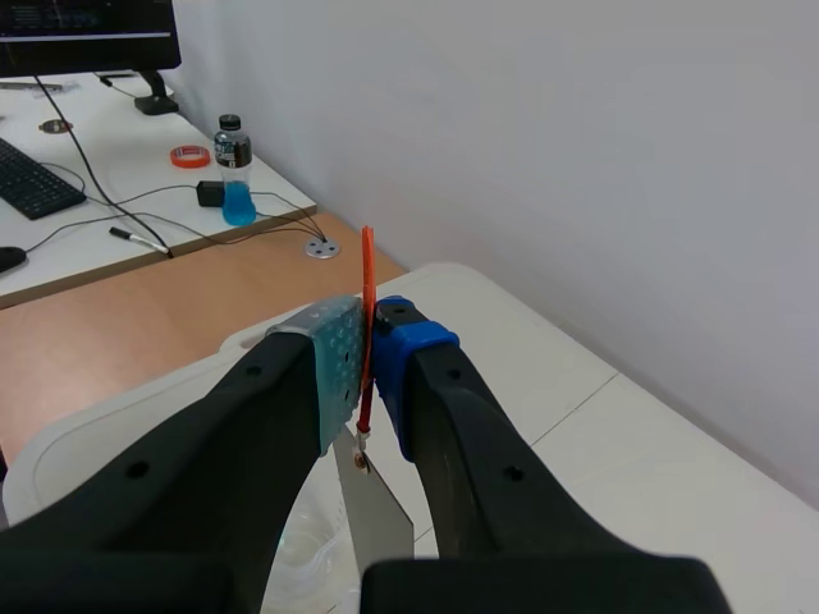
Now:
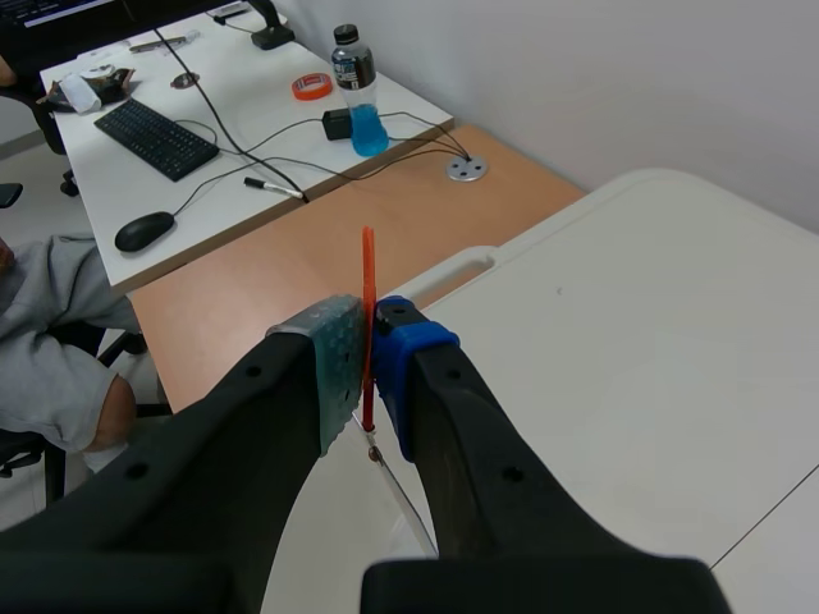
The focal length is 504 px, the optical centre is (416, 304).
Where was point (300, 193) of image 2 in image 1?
[165, 249]
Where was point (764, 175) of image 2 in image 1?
[531, 279]
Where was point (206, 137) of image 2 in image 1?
[73, 184]
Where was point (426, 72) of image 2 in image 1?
[297, 163]
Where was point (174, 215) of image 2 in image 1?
[27, 252]
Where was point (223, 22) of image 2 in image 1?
[109, 83]
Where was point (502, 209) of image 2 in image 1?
[347, 284]
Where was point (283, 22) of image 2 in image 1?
[169, 94]
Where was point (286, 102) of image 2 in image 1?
[162, 166]
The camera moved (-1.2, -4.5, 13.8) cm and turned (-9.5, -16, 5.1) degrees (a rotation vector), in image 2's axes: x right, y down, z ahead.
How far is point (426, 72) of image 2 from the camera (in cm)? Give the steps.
Match in image 1: (297, 163)
Lens distortion: small
With the camera's turn undone = (297, 163) rotated by (9.5, 16, -5.1) degrees = (421, 79)
Shift in y = 79 − 72 = 7 px, too small to triangulate
Depth by eye ≈ 102.0 cm
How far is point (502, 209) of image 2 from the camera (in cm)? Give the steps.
Match in image 1: (347, 284)
Lens distortion: small
With the camera's turn undone = (347, 284) rotated by (9.5, 16, -5.1) degrees = (483, 199)
Shift in x = 483 − 502 = -19 px
Pixels from centre = 483 − 416 = 67 px
Depth = (focal length × move right − pixels from centre × move ahead) / shift = (504 × (-1.2) − 67 × 13.8) / (-19) = (-604.8 − 924.6) / (-19) = -1529.4 / (-19) = 80.5 cm
